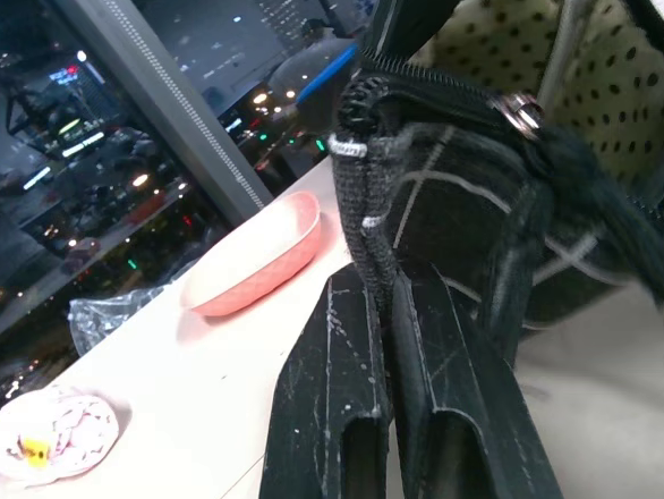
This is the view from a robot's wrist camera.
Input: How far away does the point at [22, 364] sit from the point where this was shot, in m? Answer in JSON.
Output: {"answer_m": 0.905}
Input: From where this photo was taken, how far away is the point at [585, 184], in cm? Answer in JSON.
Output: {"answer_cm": 7.9}
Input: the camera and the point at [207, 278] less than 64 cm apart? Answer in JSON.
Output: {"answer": true}
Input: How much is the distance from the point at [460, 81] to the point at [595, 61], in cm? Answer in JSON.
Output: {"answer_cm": 7.2}
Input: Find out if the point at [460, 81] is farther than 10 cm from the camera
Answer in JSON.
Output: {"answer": false}
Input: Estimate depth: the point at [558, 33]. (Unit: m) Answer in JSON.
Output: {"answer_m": 0.125}
